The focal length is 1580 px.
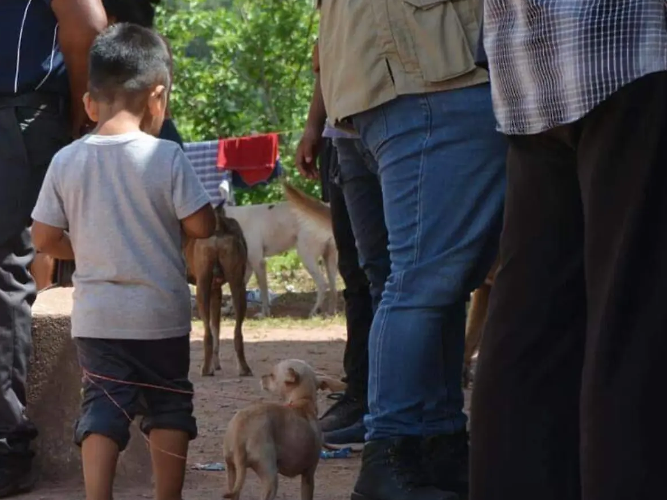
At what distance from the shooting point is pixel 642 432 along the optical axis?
251 cm

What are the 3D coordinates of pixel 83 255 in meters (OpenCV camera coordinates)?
(-0.68, 0.02, 4.29)

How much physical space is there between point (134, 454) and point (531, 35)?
2916 millimetres

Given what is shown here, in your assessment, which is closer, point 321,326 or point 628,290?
point 628,290

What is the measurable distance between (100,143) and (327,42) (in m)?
0.76

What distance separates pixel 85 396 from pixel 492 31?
1.89 m

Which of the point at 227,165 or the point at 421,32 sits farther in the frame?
the point at 227,165

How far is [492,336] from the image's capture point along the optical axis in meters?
2.86

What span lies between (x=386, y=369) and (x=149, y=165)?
0.86 metres

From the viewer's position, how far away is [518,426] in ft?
9.28

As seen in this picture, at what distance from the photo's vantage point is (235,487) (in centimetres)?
404

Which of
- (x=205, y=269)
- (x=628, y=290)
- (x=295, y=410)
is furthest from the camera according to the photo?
(x=205, y=269)

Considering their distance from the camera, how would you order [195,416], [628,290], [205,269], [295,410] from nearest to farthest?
[628,290]
[295,410]
[195,416]
[205,269]

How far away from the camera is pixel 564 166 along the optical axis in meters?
2.76

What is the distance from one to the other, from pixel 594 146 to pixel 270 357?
22.9ft

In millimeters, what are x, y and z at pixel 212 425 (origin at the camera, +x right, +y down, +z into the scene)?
(-512, 742, 6673)

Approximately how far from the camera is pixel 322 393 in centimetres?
741

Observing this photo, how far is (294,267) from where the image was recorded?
1673 cm

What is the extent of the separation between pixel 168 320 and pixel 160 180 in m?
0.38

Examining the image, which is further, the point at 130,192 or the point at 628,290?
the point at 130,192

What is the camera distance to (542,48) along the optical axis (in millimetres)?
2686

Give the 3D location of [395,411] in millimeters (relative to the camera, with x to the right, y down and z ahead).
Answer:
(170, 448, 4372)

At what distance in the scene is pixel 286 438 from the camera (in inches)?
162
